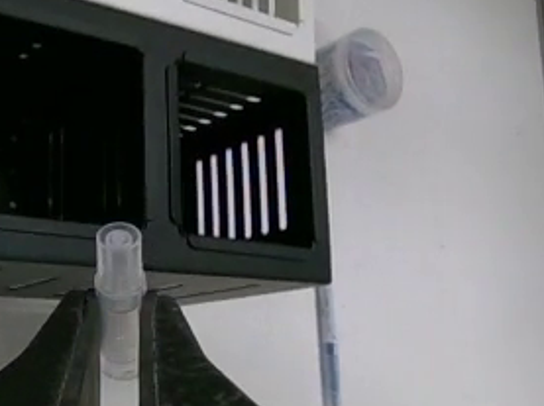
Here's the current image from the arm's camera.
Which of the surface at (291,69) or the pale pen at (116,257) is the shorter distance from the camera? The nearer one is the pale pen at (116,257).
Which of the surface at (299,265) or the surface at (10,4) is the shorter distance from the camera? The nearer one is the surface at (10,4).
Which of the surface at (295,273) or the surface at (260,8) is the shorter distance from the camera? The nearer one is the surface at (295,273).
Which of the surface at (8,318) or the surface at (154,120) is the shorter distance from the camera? The nearer one is the surface at (154,120).
